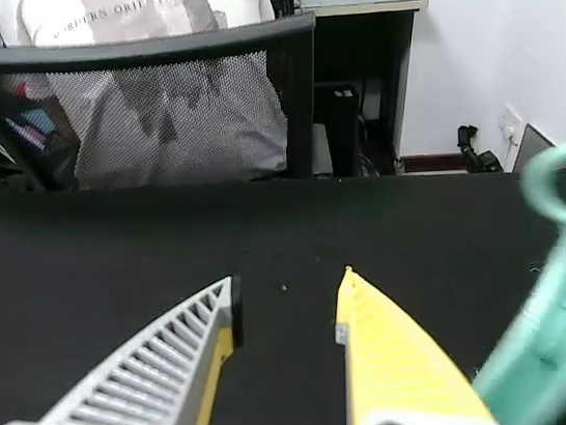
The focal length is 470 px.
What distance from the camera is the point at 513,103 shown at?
180.3cm

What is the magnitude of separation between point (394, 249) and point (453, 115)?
6.091ft

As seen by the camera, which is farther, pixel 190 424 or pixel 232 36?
pixel 232 36

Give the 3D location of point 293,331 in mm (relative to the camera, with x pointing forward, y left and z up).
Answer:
(382, -9, -96)

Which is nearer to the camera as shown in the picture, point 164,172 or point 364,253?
point 364,253

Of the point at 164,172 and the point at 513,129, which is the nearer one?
the point at 164,172

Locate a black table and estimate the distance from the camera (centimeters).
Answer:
(88, 265), 47.2 centimeters

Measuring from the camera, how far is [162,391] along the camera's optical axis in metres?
0.09

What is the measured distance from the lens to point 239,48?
55.4cm

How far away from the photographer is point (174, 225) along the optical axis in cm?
52.1

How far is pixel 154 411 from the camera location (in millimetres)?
81

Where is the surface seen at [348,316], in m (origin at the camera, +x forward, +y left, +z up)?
(0.117, -0.016, -0.026)

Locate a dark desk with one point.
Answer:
(358, 58)

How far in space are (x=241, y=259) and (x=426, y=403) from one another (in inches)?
15.09

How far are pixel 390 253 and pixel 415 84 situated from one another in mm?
1835

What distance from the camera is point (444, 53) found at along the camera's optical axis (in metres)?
2.01

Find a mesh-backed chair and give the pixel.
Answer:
(167, 105)

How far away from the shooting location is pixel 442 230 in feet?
1.59

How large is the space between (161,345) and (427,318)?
0.33 metres

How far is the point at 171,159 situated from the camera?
2.345 feet

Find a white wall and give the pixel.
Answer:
(503,48)
